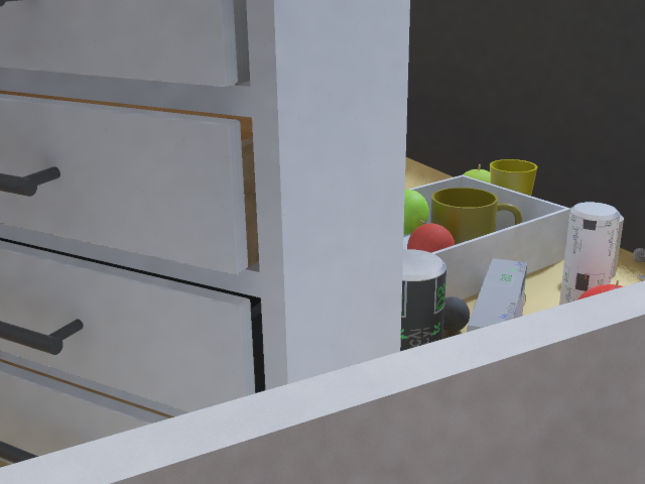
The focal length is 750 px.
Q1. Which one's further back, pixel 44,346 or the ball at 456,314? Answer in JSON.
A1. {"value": "ball at 456,314"}

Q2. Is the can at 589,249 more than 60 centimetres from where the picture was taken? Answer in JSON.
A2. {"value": true}

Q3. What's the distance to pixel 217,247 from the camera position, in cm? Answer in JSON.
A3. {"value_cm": 43.7}

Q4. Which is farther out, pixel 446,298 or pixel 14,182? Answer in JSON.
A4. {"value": "pixel 446,298"}

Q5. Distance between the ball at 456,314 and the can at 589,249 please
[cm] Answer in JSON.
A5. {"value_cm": 16.4}

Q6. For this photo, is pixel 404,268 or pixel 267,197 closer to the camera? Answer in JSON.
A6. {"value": "pixel 267,197"}

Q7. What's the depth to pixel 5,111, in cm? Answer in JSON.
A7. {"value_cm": 48.2}

